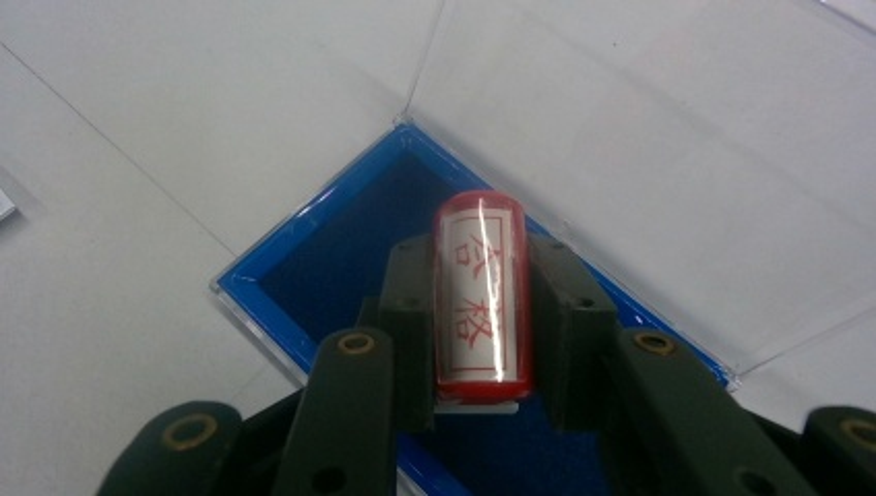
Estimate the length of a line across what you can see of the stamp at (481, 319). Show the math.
Physical span ≈ 4.4 cm
Edges: (478, 190), (484, 401)
Span in pixels = sqrt((484 - 478)^2 + (401 - 190)^2) = 211 px
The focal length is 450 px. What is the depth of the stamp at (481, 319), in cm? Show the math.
Depth = focal length * physical span / span in pixels = 450 * 4.4 / 211 = 9.4 cm
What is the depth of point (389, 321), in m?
0.077
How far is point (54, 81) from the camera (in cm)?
17.3
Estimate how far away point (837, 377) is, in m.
0.154
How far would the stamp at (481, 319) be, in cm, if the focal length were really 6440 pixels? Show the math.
Depth = focal length * physical span / span in pixels = 6440 * 4.4 / 211 = 134.3 cm
